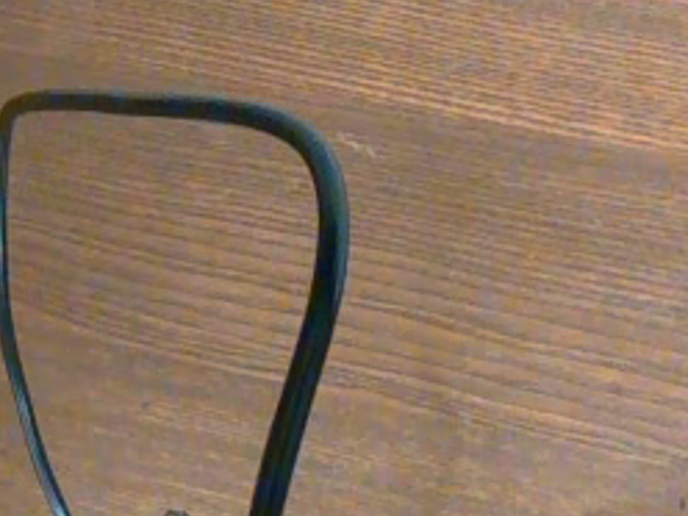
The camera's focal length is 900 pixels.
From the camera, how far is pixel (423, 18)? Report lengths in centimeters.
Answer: about 33.7cm
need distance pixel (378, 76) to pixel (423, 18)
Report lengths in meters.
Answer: about 0.027m
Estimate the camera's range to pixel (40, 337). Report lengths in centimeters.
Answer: about 33.4cm
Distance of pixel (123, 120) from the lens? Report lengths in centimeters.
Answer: about 34.4cm
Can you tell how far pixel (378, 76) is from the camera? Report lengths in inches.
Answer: about 13.2in
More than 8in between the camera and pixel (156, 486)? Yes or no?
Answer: yes
